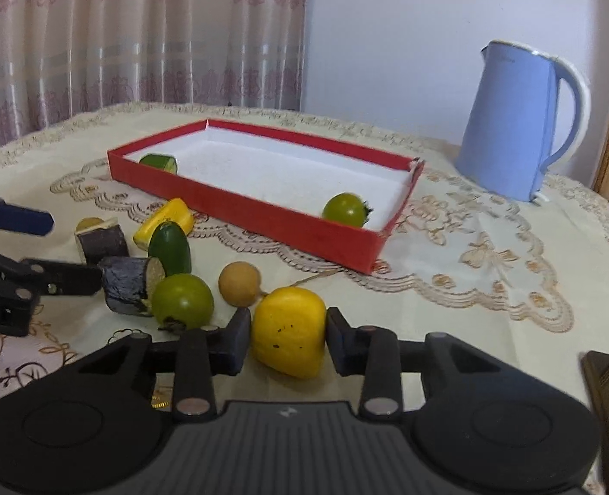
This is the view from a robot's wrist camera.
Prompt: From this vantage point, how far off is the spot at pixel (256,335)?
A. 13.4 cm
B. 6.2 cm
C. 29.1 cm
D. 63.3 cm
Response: A. 13.4 cm

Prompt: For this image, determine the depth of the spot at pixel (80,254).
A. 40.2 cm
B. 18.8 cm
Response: B. 18.8 cm

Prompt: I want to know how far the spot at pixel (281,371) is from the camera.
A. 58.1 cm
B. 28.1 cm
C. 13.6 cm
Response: C. 13.6 cm

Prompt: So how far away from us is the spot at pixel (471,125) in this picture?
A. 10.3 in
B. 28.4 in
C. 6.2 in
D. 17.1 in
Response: D. 17.1 in

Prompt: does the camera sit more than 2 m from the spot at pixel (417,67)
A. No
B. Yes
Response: A. No

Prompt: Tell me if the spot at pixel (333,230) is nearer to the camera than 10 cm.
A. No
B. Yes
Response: A. No

